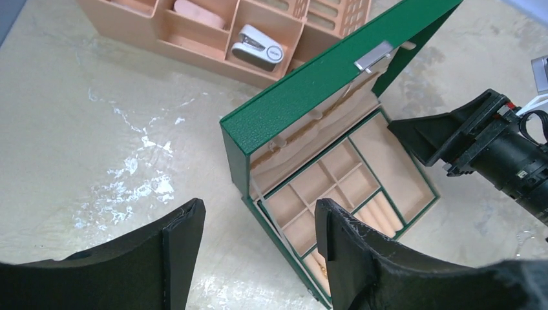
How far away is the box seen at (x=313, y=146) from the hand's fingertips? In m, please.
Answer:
0.209 m.
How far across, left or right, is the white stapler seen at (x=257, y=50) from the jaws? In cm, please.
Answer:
Left by 1.8 cm.
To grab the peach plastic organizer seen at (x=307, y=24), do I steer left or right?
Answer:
Right.
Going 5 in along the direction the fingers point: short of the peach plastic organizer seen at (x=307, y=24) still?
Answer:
Yes.
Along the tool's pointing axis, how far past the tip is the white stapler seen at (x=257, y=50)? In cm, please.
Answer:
25.8 cm.
